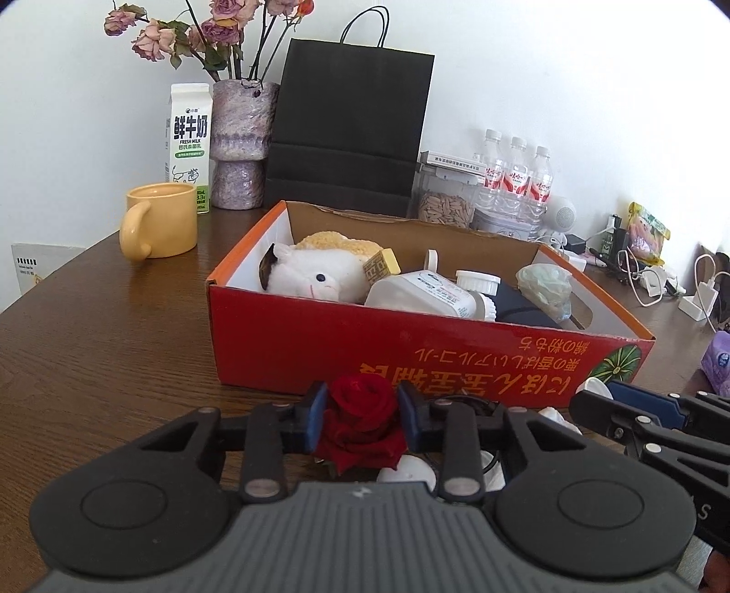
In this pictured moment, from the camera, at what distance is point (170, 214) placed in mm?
339

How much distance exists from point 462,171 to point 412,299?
1.236 ft

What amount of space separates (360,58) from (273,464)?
60.2 centimetres

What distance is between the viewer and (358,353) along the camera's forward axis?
188 millimetres

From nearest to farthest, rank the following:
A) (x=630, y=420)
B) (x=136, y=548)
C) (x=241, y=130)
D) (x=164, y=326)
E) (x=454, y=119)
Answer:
(x=136, y=548) < (x=630, y=420) < (x=164, y=326) < (x=241, y=130) < (x=454, y=119)

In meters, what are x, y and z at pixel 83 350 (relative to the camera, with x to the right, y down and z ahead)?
(-0.217, 0.035, 0.198)

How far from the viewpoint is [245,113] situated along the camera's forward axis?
1.593 feet

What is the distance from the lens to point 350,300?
0.26 m

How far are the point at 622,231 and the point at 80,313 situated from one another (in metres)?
1.02

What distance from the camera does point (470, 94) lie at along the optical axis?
1.898 ft

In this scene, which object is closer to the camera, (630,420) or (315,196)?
(630,420)

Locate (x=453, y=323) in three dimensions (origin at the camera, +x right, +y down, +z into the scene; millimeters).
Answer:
(48, 10, 178)

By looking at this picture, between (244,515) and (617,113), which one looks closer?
(244,515)

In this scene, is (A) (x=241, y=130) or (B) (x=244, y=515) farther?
(A) (x=241, y=130)

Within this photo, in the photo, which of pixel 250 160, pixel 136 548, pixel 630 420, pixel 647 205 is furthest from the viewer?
pixel 647 205

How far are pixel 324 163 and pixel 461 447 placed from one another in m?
0.55

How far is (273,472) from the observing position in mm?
64

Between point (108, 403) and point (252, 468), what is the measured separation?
17.2cm

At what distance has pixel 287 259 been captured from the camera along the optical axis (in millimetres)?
250

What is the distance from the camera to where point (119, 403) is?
0.548 feet

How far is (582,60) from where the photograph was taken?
51.4 cm

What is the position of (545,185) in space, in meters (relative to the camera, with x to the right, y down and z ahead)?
(0.393, -0.255, 0.625)

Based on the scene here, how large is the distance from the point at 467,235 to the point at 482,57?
1.543 feet
